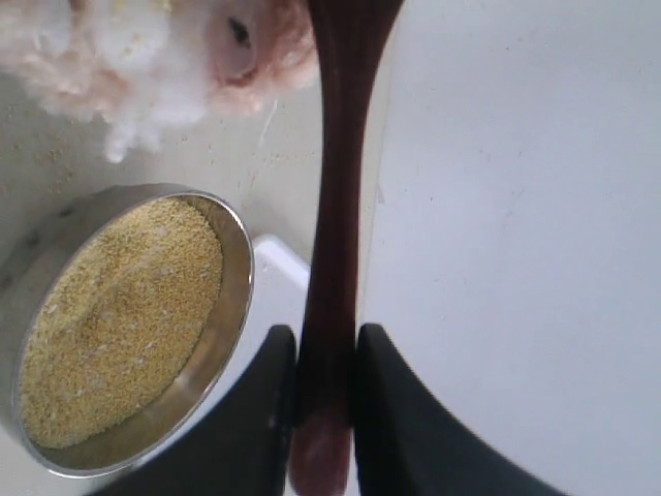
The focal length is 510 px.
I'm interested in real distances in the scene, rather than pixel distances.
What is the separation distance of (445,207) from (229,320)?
0.33 m

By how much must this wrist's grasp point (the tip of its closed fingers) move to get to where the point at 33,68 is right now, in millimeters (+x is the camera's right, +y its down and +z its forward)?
(-73, -72, 9)

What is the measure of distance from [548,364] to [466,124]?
0.27m

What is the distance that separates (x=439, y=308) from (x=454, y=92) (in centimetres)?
24.9

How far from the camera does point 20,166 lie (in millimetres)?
229

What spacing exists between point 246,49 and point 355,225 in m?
0.05

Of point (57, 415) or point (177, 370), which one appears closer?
point (57, 415)

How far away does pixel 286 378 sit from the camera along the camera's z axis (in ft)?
0.30

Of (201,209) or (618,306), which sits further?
(618,306)

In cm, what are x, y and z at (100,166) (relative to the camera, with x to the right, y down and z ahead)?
(-11.7, -3.1, 26.5)

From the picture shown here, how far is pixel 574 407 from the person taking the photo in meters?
0.55

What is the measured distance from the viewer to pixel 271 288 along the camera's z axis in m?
0.45

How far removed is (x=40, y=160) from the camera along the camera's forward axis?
0.24 metres

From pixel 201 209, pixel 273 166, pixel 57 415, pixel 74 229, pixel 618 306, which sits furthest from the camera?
pixel 618 306

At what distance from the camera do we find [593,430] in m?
0.54

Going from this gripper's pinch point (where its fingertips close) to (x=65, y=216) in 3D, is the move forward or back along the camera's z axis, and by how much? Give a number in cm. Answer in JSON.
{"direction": "forward", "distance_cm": 8.9}

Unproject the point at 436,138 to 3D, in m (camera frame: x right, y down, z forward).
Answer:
(0.114, -0.093, 0.537)

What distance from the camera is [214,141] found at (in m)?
0.33

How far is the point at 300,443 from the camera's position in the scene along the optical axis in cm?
10.3

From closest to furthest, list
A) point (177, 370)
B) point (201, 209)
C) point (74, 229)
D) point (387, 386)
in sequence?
point (387, 386) → point (74, 229) → point (201, 209) → point (177, 370)

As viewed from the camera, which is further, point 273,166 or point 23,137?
point 273,166

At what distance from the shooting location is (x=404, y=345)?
0.65 meters

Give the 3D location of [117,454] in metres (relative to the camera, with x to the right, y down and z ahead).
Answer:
(-0.102, 0.110, 0.248)

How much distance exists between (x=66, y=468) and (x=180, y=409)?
72 millimetres

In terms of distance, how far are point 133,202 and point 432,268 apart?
436 millimetres

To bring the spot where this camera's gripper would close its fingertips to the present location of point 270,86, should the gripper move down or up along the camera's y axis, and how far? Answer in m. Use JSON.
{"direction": "up", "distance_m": 0.068}

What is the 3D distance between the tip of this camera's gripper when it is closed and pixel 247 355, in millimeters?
341
